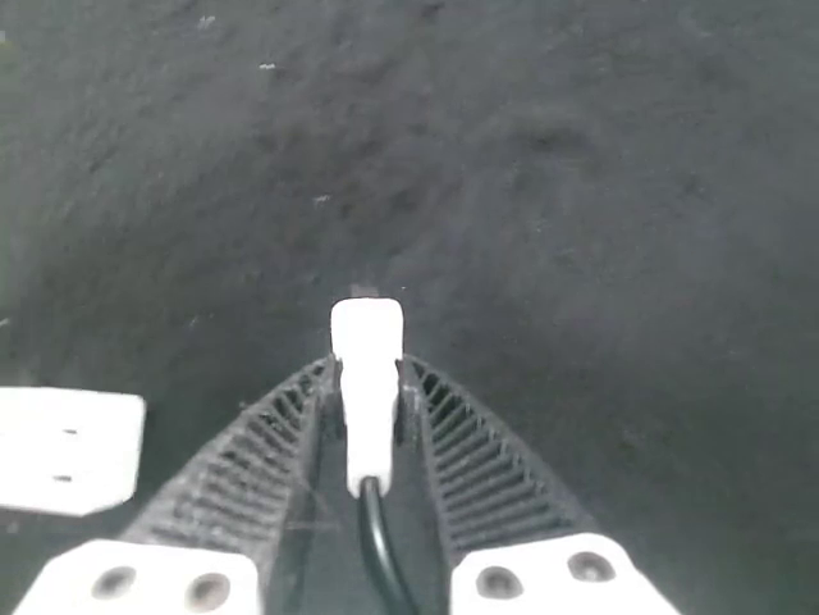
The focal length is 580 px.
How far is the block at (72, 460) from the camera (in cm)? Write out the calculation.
True size ~ 3.6 cm
Opposite edges: (72, 390), (72, 515)
Size in pixels = 515 - 390 = 125 px
Depth = focal length * true size / size in pixels = 580 * 3.6 / 125 = 16.7 cm
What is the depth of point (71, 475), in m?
0.168
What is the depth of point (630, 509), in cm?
15.9
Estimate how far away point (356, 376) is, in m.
0.121
